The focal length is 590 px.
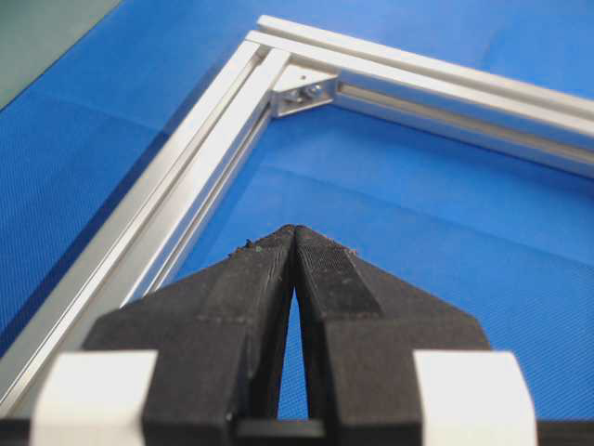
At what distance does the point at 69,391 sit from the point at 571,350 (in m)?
0.245

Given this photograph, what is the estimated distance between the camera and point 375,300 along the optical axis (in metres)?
0.086

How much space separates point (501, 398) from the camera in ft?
0.205

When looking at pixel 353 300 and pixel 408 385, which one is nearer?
pixel 408 385

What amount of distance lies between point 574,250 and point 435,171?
0.262 ft

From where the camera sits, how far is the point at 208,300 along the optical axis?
8.7cm

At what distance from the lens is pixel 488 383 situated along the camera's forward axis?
0.210ft

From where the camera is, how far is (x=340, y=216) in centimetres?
29.6

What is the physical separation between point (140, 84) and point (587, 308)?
0.269 meters

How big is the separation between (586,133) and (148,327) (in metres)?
0.297

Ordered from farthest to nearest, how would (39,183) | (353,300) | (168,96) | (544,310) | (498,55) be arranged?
1. (498,55)
2. (168,96)
3. (39,183)
4. (544,310)
5. (353,300)

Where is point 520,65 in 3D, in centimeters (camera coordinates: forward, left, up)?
(38.5, -15.3, 10.0)

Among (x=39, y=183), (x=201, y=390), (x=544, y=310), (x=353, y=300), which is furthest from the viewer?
(x=39, y=183)

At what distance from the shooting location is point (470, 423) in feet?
0.199

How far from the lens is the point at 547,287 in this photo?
0.276 meters

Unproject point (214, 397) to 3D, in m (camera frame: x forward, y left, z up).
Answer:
(0.062, 0.008, -0.019)

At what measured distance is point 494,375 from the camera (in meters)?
0.065

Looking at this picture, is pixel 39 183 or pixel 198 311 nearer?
pixel 198 311

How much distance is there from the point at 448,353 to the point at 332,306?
0.021 meters

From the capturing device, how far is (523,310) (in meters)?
0.267

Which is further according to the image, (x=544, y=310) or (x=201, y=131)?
(x=201, y=131)

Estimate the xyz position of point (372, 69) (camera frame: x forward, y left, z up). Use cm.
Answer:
(33.2, -4.8, 8.4)

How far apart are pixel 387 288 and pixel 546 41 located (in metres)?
0.377
